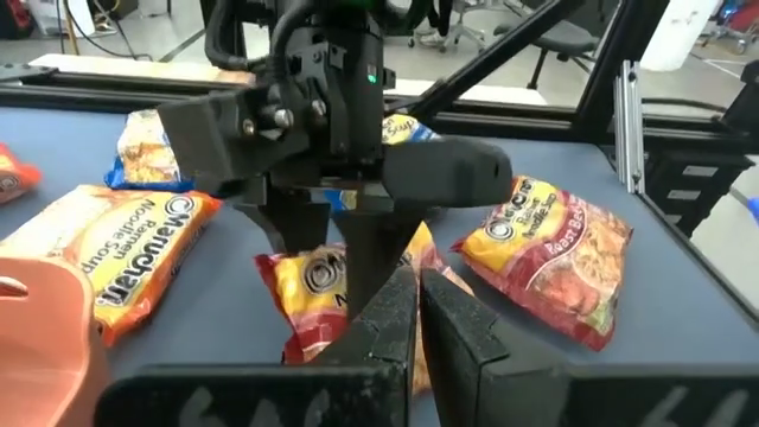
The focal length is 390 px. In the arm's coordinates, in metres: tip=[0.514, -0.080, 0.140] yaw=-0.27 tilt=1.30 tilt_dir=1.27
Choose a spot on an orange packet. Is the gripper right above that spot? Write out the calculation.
Orange packet: at (125, 233)
Spot straight below the gripper: below the image
Gap right in the image ≈ -0.175 m
Gap up in the image ≈ 0.124 m
Image right, in the arm's axes = (cos(yaw), sin(yaw)) = (cos(-0.27), sin(-0.27)) = (0.964, -0.267)
Image up, in the arm's axes = (-sin(yaw), cos(yaw)) = (0.267, 0.964)
Move = gap right × image right + gap up × image up = -0.175 × (0.964, -0.267) + 0.124 × (0.267, 0.964) = (-0.136, 0.166) m
Goal = tip + move = (0.514, -0.080) + (-0.136, 0.166) = (0.378, 0.086) m
Length of the move = √((-0.136)² + 0.166²) = 0.215 m
Lined up (within 0.02 m)? 0.215 ≥ 0.02, so no
